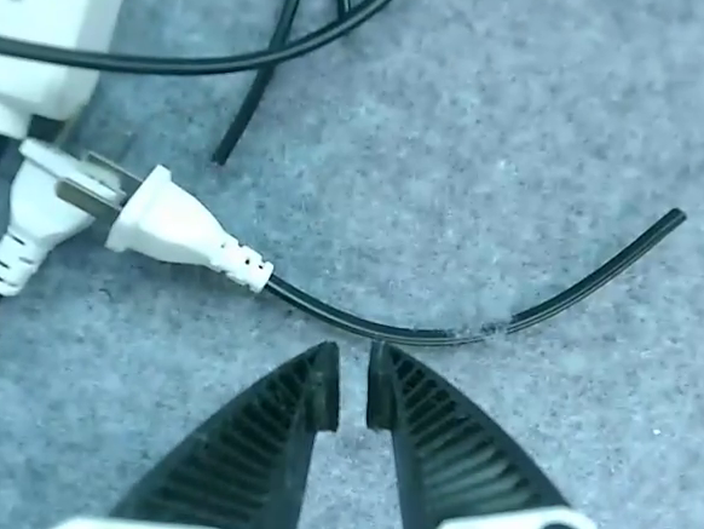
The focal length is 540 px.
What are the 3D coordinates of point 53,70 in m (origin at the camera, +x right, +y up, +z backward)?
(-0.066, 0.043, -0.125)

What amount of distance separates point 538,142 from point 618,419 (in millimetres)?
85

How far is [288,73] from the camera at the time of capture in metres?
0.14

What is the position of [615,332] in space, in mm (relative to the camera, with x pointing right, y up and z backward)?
(77, -20, -156)

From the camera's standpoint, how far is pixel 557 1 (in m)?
0.14

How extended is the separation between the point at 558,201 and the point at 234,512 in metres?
0.12

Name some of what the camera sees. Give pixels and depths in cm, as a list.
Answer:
- loose plug (177, 226): 13.1 cm

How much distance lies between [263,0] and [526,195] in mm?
87

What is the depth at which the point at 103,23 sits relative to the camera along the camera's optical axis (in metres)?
0.14

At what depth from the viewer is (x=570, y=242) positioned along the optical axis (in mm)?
152

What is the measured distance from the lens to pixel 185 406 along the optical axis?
0.15 meters

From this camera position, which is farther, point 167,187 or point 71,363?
point 71,363

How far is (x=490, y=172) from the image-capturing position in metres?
0.15

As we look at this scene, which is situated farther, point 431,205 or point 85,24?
point 431,205

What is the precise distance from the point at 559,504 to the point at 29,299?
13.8 cm

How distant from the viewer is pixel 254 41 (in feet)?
0.47

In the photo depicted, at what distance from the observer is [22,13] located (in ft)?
0.40
